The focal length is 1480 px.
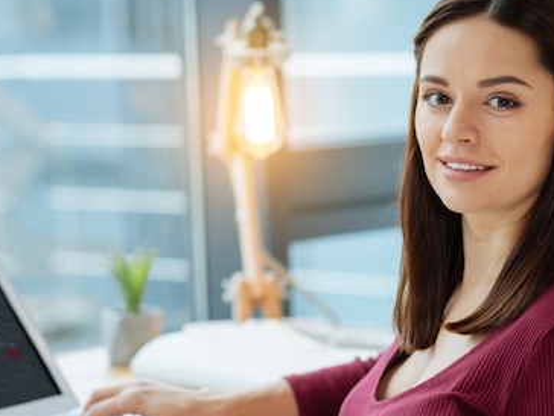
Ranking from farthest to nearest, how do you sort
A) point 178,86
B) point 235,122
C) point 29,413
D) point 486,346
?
1. point 178,86
2. point 235,122
3. point 29,413
4. point 486,346

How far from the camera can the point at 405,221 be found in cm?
172

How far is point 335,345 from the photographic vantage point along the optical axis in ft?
7.50

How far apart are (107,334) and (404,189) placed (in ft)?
2.65

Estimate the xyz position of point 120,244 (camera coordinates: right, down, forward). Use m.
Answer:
(-0.31, 0.07, 2.94)

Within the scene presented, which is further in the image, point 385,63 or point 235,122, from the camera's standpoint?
point 385,63

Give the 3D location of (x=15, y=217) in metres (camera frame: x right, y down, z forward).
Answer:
(-0.49, 0.02, 2.78)

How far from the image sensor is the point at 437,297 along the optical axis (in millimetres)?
1697

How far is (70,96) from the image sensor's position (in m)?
2.83

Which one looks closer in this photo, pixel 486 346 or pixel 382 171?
pixel 486 346

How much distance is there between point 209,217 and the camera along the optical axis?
2.85 meters

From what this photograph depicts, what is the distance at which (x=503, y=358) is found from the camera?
1405 millimetres

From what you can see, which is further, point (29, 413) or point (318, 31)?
point (318, 31)

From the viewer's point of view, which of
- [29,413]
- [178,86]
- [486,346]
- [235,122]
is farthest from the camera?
[178,86]

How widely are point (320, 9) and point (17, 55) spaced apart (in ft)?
2.12

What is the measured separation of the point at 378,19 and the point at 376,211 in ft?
1.35

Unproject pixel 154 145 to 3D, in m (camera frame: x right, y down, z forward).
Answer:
(-0.24, -0.12, 2.94)

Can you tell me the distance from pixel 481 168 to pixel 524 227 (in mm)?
76

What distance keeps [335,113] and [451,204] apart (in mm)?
1482

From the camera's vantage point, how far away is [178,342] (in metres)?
2.23

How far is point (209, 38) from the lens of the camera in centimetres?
281

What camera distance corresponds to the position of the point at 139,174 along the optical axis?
2.94 m

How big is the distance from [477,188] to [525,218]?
61mm
